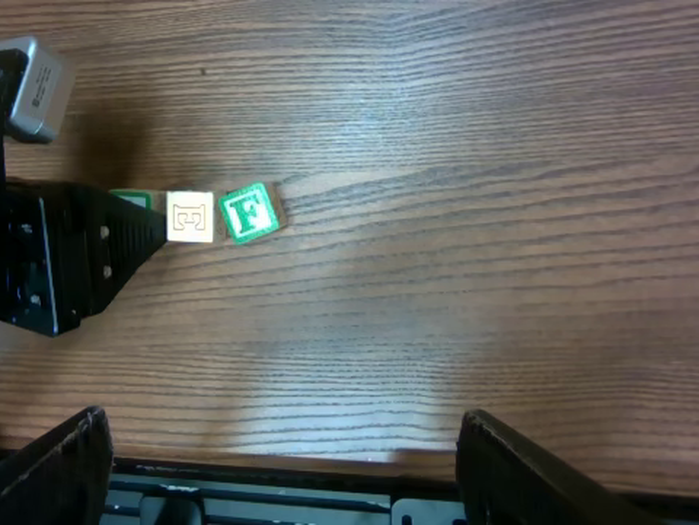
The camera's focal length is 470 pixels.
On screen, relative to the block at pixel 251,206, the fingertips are lower.
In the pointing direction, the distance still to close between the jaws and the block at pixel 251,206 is 19.5 centimeters.
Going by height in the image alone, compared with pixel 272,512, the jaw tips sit higher.
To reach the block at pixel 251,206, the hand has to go left.
